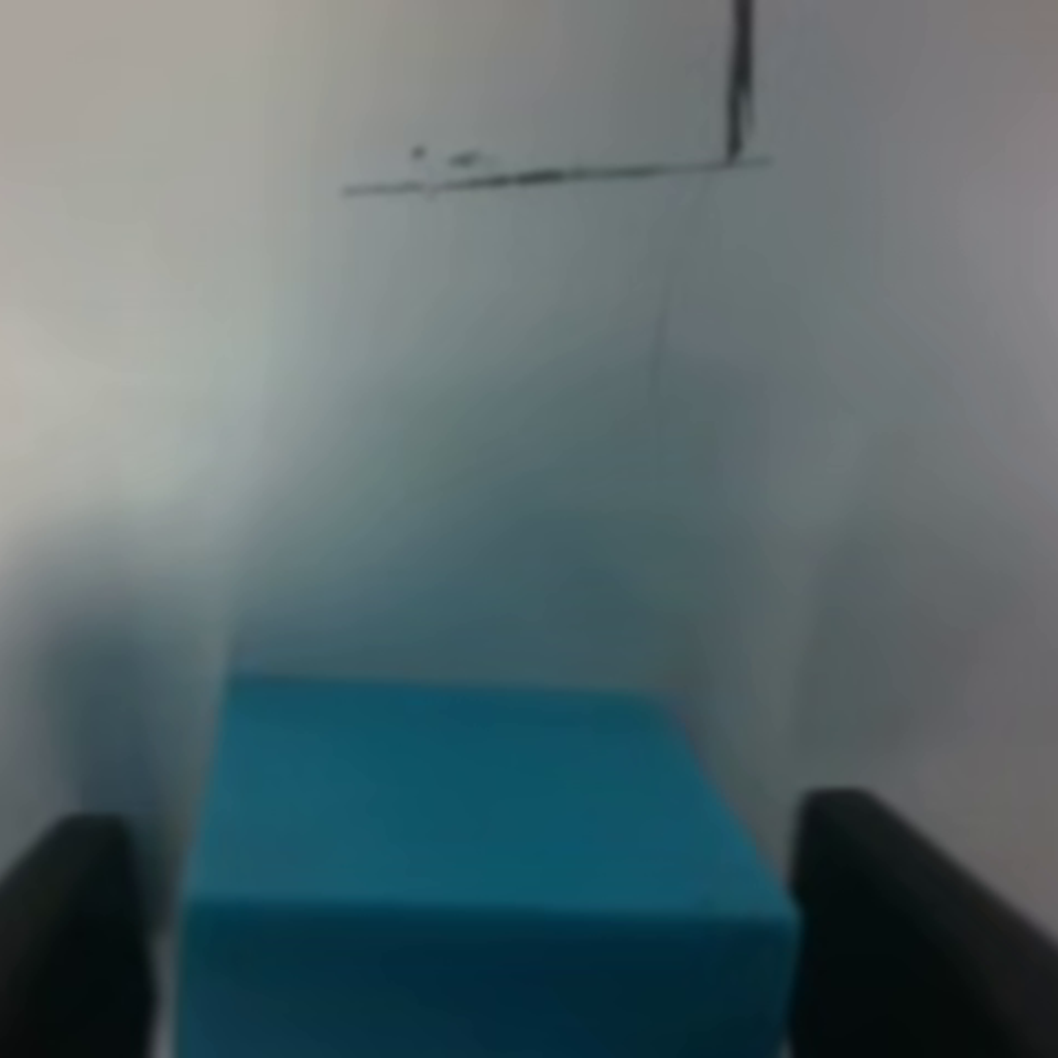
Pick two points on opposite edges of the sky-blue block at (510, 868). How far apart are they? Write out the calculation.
Actual size ~ 3.9 cm
Edges: (188, 868), (765, 868)
Size in the image = 765 - 188 = 577 px
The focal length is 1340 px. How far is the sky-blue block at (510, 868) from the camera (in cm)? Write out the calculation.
Distance from the camera = focal length * actual size / size in the image = 1340 * 3.9 / 577 = 9.1 cm
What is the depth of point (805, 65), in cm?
11.2
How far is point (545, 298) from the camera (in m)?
0.114
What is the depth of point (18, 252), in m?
0.110
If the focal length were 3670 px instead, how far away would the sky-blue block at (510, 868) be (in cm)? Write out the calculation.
Distance from the camera = focal length * actual size / size in the image = 3670 * 3.9 / 577 = 24.8 cm
